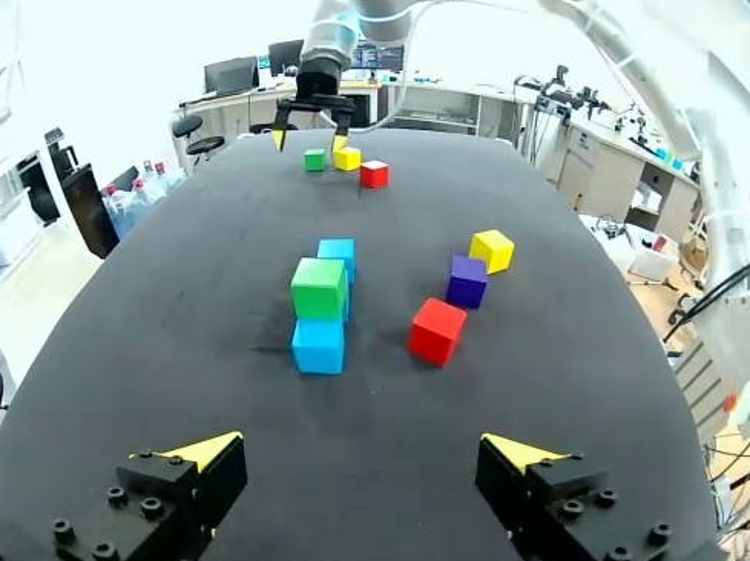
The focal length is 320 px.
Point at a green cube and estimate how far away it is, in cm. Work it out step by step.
Location: (319, 284)
Edges: (317, 317), (321, 259)
Apparent size = √((321 − 317)² + (317 − 259)²) = 58 px
True size ≈ 3.8 cm
Depth = focal length × true size ÷ apparent size = 320 × 3.8 ÷ 58 = 21.0 cm
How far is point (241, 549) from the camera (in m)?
0.138
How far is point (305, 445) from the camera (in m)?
0.186
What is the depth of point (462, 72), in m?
2.075
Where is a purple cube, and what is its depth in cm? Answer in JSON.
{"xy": [470, 272], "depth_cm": 25.0}
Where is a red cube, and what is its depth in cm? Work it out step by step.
Location: (439, 322)
Edges: (422, 357), (448, 305)
Apparent size = √((448 − 422)² + (357 − 305)²) = 58 px
True size ≈ 4.1 cm
Depth = focal length × true size ÷ apparent size = 320 × 4.1 ÷ 58 = 22.6 cm
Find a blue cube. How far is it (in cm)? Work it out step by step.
Location: (319, 337)
Edges: (292, 346), (344, 346)
Apparent size = 344 − 292 = 52 px
True size ≈ 3.3 cm
Depth = focal length × true size ÷ apparent size = 320 × 3.3 ÷ 52 = 20.3 cm
